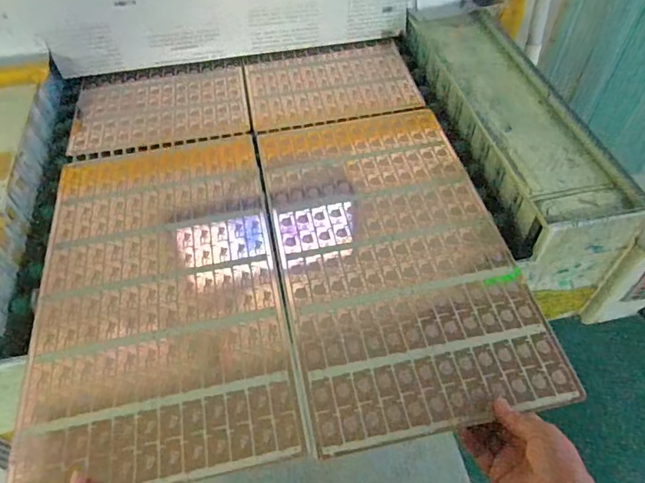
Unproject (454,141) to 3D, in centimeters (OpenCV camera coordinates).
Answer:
(23.6, -17.9, 84.4)

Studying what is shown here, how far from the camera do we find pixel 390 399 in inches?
20.62

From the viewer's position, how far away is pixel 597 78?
4.023 ft

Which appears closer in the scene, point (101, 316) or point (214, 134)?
point (101, 316)

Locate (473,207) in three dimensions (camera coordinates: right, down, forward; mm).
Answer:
(224, -51, 700)

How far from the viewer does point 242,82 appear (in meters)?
0.915

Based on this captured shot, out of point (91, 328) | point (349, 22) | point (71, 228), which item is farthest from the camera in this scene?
point (349, 22)

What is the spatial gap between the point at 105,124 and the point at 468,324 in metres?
0.697

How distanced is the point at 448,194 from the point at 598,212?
0.654 ft

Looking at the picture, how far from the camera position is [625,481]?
725 mm

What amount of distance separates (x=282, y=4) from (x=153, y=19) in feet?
0.796

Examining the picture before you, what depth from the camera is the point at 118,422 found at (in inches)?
20.20

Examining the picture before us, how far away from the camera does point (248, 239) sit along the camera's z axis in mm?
674

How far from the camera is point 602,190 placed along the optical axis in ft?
2.103

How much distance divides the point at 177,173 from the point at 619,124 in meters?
1.392

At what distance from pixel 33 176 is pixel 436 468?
890mm

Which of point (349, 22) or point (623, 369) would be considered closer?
point (623, 369)

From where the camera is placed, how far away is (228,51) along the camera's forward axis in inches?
37.35

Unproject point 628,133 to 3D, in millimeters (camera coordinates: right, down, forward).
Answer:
(961, -340, 1478)

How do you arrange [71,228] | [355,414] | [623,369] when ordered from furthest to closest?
[623,369] > [71,228] > [355,414]

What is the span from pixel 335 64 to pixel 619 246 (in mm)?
601

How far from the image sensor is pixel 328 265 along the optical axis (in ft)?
2.094

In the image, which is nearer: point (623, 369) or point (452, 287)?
point (452, 287)
